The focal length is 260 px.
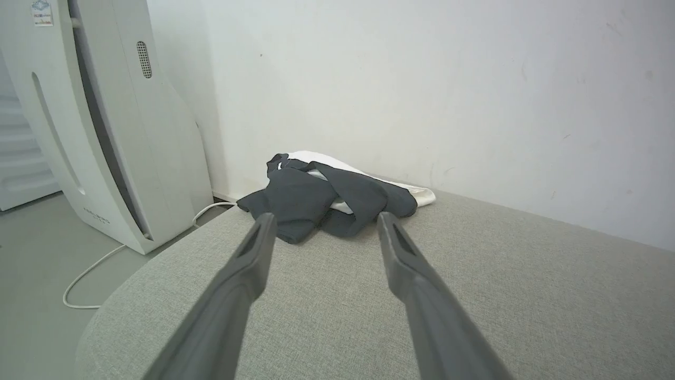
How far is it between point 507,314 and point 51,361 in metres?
0.862

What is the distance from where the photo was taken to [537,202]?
58.3 cm

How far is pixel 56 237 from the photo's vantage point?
873mm

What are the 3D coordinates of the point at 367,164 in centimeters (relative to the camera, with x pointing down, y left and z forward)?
(-5.6, -9.2, 73.1)

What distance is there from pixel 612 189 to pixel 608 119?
0.152m

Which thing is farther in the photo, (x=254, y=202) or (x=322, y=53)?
(x=322, y=53)

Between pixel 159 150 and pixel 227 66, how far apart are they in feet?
1.045

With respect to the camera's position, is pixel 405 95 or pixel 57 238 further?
pixel 57 238

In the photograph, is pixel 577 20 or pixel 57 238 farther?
pixel 57 238

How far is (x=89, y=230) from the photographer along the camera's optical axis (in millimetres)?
911

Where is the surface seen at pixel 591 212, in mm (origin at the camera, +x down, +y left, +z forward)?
(59, -562, 540)

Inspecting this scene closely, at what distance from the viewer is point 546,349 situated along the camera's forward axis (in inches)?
8.19

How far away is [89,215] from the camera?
0.832 metres

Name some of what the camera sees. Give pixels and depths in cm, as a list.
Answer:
- garment (322, 203): 33.6 cm

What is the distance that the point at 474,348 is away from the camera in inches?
2.09

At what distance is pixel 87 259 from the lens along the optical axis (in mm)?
784

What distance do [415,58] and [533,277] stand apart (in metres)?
0.481

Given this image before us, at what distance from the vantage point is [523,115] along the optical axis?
0.525 metres
